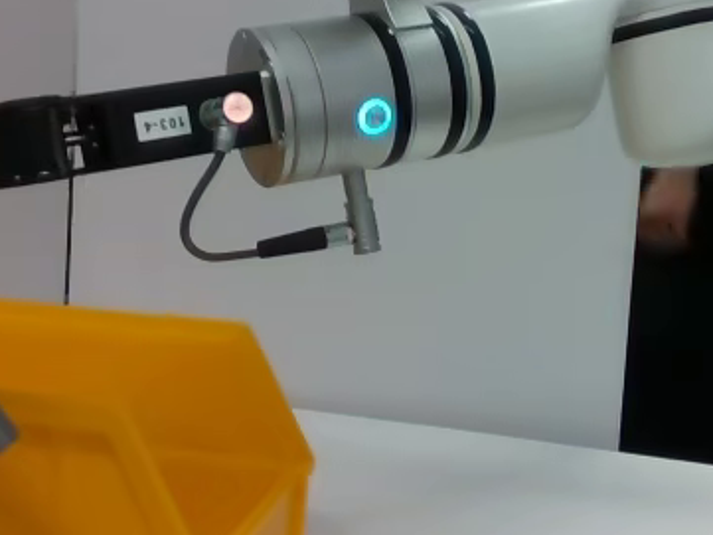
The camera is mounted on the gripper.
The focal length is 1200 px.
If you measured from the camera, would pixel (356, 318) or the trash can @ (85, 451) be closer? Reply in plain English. Of the trash can @ (85, 451) and pixel (356, 318), the one nearer the lens is the trash can @ (85, 451).
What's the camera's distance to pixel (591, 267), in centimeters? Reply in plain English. Looking through the camera, pixel (591, 267) is about 80.8 cm away.
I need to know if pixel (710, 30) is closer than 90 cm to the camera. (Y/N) Y
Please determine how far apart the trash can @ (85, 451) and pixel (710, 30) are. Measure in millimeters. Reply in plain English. A string stretched from the trash can @ (85, 451) to pixel (710, 30) would measure 304 mm.
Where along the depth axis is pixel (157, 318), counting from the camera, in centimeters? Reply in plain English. Pixel (157, 318) is at a depth of 55.3 cm.
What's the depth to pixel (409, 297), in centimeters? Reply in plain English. Seen from the camera, pixel (409, 297) lies at a depth of 83.6 cm.
